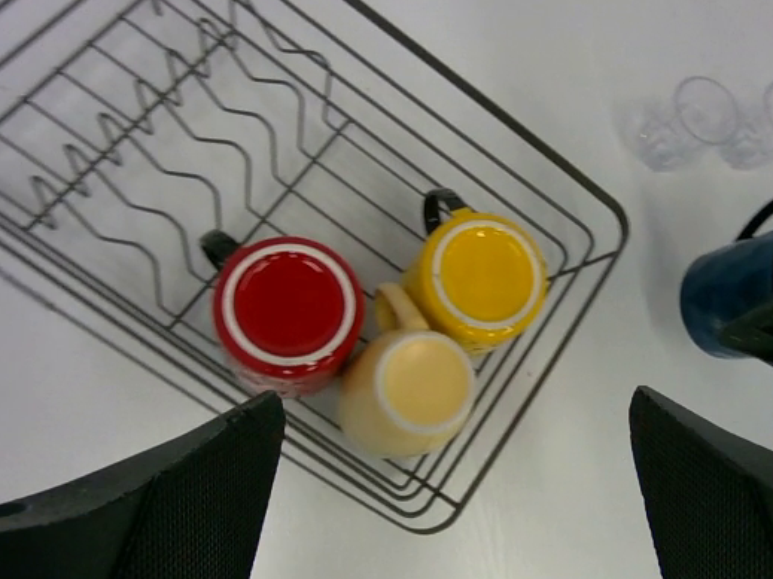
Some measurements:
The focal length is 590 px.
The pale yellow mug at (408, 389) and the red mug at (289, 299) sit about 0.08 metres from each other.
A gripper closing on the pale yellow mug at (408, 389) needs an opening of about 0.07 metres.
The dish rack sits 0.42 metres from the camera.
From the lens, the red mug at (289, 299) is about 0.32 metres away.
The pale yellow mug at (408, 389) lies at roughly 0.31 metres from the camera.
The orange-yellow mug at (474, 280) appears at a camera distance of 0.36 metres.
